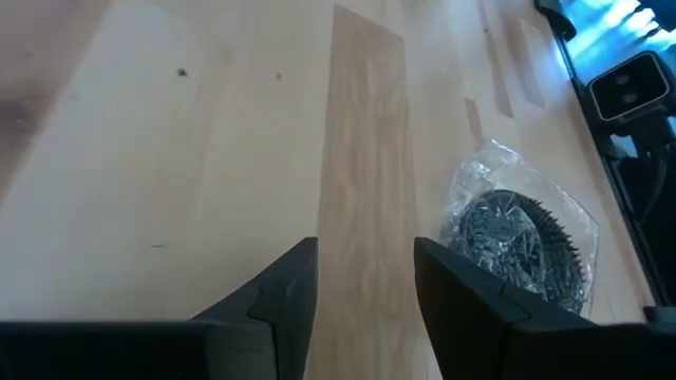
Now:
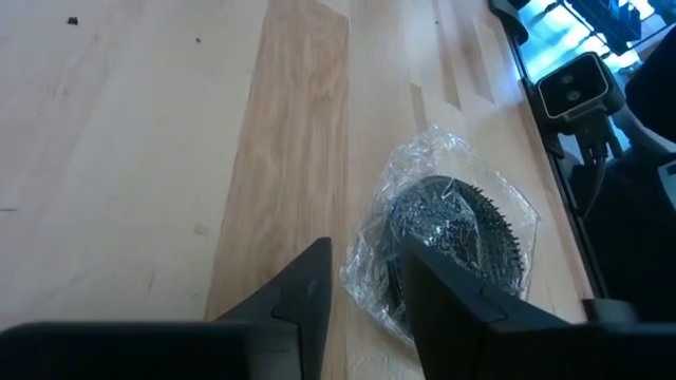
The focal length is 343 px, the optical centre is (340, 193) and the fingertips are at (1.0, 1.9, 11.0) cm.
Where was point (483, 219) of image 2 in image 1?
[545, 232]
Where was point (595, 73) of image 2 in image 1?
[653, 73]
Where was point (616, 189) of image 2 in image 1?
[673, 191]
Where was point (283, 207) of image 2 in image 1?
[363, 229]
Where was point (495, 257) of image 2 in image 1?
[558, 269]
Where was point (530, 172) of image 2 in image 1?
[583, 176]
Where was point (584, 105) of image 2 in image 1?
[642, 107]
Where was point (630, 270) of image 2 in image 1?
out of view
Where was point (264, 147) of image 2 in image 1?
[342, 172]
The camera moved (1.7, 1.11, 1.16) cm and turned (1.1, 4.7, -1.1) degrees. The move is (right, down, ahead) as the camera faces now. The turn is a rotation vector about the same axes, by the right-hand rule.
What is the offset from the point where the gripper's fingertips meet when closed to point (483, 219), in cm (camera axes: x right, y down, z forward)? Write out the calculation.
Match in image 1: (545, 232)
Lens distortion: small
With the camera's turn undone = (545, 232) rotated by (-1.1, -4.7, 1.1) degrees = (508, 240)
Parallax in x = 508 - 483 = 25 px
Pixels from centre = 508 - 340 = 168 px
Depth = (focal length * move right - pixels from centre * move ahead) / parallax = (343 * 1.7 - 168 * 1.16) / 25 = (583.1 - 194.88) / 25 = 388.22 / 25 = 15.5 cm
Right of the camera = (x - centre x) * depth / focal length = (483 - 340) * 15.5 / 343 = 6.5 cm
Down from the camera = (y - centre y) * depth / focal length = (219 - 193) * 15.5 / 343 = 1.2 cm
Offset = (right, down, depth) - fingertips = (6.5, 1.2, 15.5) - (1.0, 1.9, 11.0) = (5.5, -0.7, 4.5) cm
Between the fingers? no
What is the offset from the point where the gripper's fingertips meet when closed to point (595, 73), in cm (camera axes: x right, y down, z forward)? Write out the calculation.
Match in image 1: (653, 73)
Lens distortion: small
With the camera's turn undone = (653, 73) rotated by (-1.1, -4.7, 1.1) degrees = (605, 93)
Parallax in y = 93 - 73 = 20 px
Pixels from centre = 93 - 193 = -100 px
Depth = (focal length * move down - pixels from centre * move ahead) / parallax = (343 * 1.11 - (-100) * 1.16) / 20 = (380.73 - (-116)) / 20 = 496.73 / 20 = 24.8 cm
Right of the camera ~ 18.7 cm
Down from the camera ~ -8.8 cm
Offset = (right, down, depth) - fingertips = (18.7, -8.8, 24.8) - (1.0, 1.9, 11.0) = (17.7, -10.7, 13.8) cm
Between the fingers? no
